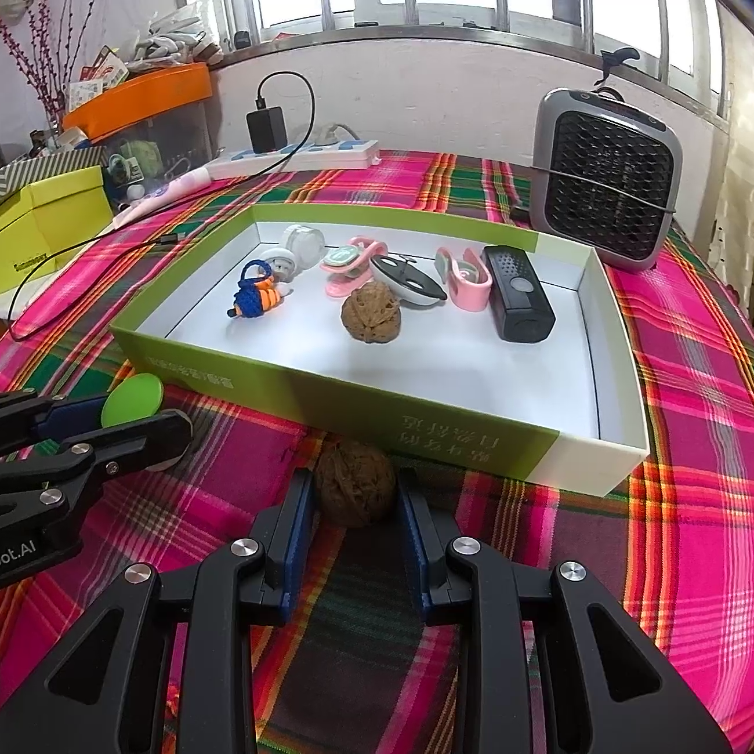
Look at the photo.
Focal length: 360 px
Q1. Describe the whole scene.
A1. A black robotic gripper holds a walnut in front of a shallow green and white box on a brightly coloured cloth. The box contains another walnut and several small items, including pink and white objects and a black device. Behind it are a power strip, a grey heater-like appliance with a black grille, and some storage boxes near a window.

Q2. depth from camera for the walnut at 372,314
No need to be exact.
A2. about 0.16 meters

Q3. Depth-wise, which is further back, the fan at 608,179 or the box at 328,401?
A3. the fan

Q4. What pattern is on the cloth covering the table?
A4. A multicoloured plaid

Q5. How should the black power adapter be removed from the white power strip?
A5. Grip its body, don't yank the cable

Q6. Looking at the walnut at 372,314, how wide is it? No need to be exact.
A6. about 0.03 meters

